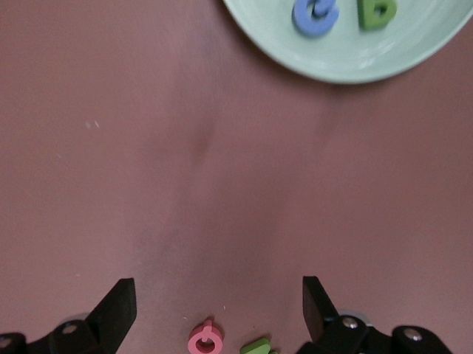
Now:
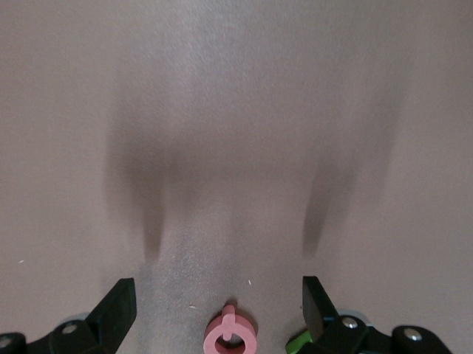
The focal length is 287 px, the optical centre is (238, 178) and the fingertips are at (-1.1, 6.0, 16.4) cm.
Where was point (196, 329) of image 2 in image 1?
[184, 332]
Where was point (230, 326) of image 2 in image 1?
[208, 333]
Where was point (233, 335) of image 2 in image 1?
[208, 339]
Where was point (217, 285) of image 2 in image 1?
[203, 306]
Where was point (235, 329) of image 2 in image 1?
[210, 335]
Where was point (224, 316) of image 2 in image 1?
[204, 326]
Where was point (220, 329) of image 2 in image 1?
[201, 334]
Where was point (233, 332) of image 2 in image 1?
[208, 337]
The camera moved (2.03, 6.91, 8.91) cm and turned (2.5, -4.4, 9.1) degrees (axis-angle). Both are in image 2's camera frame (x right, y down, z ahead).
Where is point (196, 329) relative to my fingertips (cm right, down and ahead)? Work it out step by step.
Match in image 1: (184, 332)
Lens distortion: small
Corrected for the turn = (184, 332) rotated by (-2.5, 4.4, -9.1) degrees = (232, 352)
Shift in x = 232 - 196 = 36 px
Pixels from centre = 232 - 238 = -6 px
Depth = (focal length * move right - pixels from centre * move ahead) / shift = (287 * 2.03 - (-6) * 8.91) / 36 = (582.61 - (-53.46)) / 36 = 636.07 / 36 = 17.7 cm
Right of the camera = (x - centre x) * depth / focal length = (196 - 238) * 17.7 / 287 = -2.6 cm
Down from the camera = (y - centre y) * depth / focal length = (329 - 178) * 17.7 / 287 = 9.3 cm
Offset = (right, down, depth) - fingertips = (-2.6, 9.3, 17.7) - (-1.1, 6.0, 16.4) = (-1.5, 3.3, 1.3) cm
Between the fingers? no
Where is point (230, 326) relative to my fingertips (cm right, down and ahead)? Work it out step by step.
Match in image 1: (208, 333)
Lens distortion: small
Corrected for the turn = (208, 333) rotated by (-2.5, 4.4, -9.1) degrees = (256, 350)
Shift in x = 256 - 230 = 26 px
Pixels from centre = 256 - 238 = 18 px
Depth = (focal length * move right - pixels from centre * move ahead) / shift = (287 * 2.03 - 18 * 8.91) / 26 = (582.61 - 160.38) / 26 = 422.23 / 26 = 16.2 cm
Right of the camera = (x - centre x) * depth / focal length = (230 - 238) * 16.2 / 287 = -0.5 cm
Down from the camera = (y - centre y) * depth / focal length = (326 - 178) * 16.2 / 287 = 8.4 cm
Offset = (right, down, depth) - fingertips = (-0.5, 8.4, 16.2) - (-1.1, 6.0, 16.4) = (0.6, 2.4, -0.2) cm
Between the fingers? no
